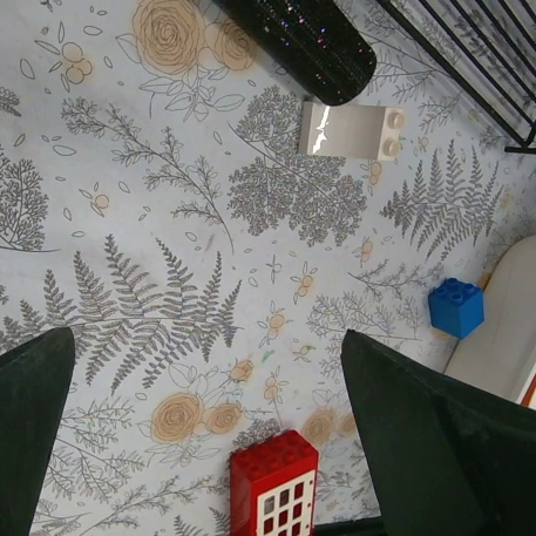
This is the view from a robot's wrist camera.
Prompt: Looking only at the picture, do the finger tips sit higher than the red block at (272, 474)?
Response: Yes

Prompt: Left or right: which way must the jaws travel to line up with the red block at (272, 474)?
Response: Right

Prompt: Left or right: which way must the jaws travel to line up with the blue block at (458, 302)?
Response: Right

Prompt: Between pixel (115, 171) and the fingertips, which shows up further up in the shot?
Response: Pixel (115, 171)

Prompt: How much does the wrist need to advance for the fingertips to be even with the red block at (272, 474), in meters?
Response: Roughly 0.029 m

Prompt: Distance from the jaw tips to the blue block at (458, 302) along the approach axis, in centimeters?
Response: Roughly 16.1 cm

